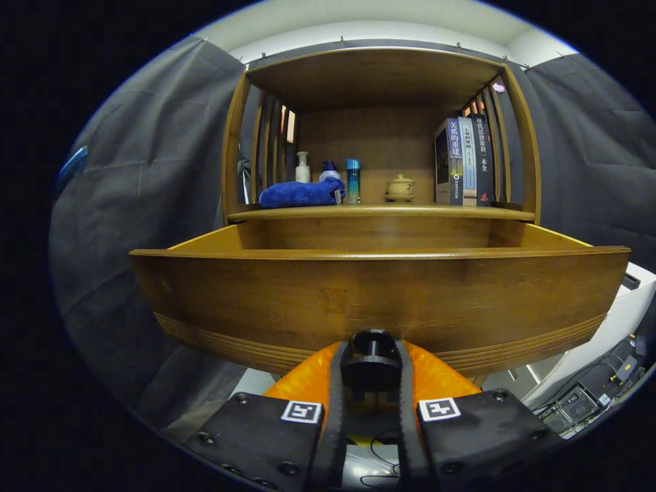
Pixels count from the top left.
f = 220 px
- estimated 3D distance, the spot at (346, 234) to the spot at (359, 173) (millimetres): 338
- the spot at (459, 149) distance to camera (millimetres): 414
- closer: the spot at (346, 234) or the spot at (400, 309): spot at (400, 309)
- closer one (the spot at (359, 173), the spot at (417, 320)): spot at (417, 320)
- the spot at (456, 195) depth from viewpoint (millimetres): 451
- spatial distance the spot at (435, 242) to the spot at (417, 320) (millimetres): 292
